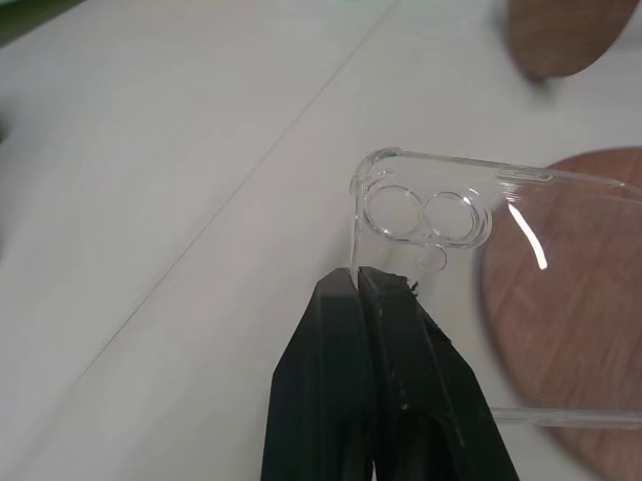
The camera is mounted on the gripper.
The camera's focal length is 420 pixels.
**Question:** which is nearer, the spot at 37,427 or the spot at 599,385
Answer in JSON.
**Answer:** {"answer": "spot at 599,385"}

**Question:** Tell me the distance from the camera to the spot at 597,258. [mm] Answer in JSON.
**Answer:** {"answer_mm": 160}

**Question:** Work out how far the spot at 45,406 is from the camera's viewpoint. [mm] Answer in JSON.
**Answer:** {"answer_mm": 165}

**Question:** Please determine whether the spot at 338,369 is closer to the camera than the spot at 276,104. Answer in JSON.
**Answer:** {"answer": true}

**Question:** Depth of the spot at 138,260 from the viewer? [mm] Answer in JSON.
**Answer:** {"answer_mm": 199}

